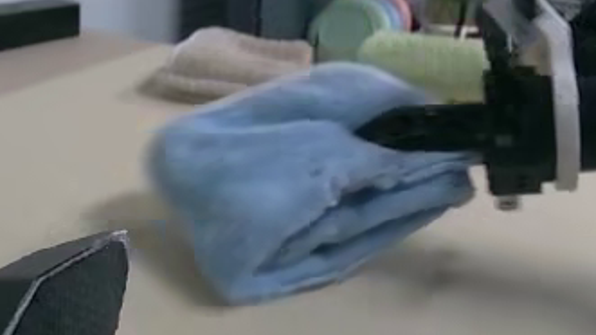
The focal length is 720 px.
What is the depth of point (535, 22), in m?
0.332
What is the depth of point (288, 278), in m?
0.334
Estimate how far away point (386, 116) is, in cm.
34.2
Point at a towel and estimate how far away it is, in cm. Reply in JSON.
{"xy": [283, 200], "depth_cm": 31.7}
